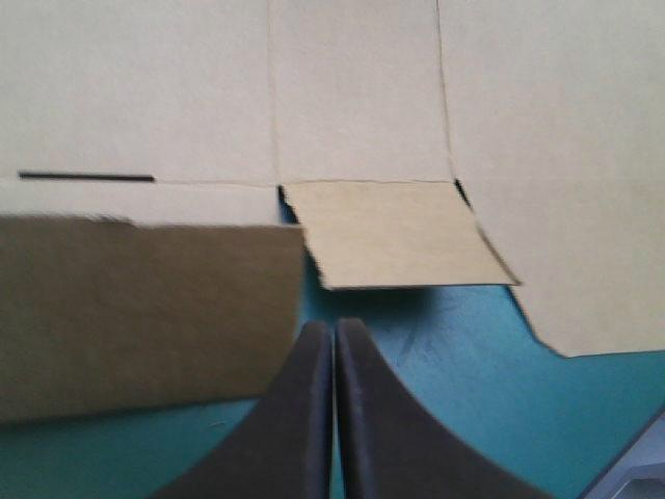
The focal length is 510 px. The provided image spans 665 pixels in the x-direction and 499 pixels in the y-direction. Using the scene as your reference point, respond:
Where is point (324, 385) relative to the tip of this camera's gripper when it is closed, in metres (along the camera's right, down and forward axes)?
(-0.002, -0.004, -0.031)

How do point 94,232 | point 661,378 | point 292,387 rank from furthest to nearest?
point 661,378 > point 94,232 > point 292,387

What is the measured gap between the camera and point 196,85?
0.292 metres

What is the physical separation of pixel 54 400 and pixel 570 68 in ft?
1.085

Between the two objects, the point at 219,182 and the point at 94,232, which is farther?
the point at 219,182

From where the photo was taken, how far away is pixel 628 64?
12.90 inches

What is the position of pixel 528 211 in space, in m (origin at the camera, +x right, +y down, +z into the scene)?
(0.110, -0.007, 0.285)

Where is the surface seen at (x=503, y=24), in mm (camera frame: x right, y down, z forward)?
(111, -127, 329)

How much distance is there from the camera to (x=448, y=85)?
0.309 meters

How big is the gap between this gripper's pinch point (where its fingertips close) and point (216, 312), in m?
0.101

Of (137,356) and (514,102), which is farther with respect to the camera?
(514,102)

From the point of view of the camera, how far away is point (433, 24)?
324 mm

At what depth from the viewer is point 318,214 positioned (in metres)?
0.263

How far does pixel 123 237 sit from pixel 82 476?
11.2 cm

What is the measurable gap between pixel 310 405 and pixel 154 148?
0.226 m

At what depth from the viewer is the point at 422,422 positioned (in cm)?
7.5

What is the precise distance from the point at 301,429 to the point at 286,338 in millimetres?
153

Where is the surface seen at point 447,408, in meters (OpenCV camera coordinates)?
(0.056, 0.087, 0.245)

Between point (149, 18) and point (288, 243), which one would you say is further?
point (149, 18)

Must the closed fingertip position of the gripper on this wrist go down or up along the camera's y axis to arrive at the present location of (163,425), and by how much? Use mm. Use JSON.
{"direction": "down", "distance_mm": 58}

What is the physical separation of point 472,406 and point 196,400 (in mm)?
128

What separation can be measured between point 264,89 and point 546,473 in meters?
0.243

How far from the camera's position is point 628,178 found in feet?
0.980

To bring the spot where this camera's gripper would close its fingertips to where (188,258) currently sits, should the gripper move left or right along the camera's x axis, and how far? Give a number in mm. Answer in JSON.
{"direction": "left", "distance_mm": 55}

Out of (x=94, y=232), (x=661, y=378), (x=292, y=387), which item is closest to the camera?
(x=292, y=387)

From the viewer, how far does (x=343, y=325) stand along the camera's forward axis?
0.365 ft

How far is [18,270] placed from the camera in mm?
185
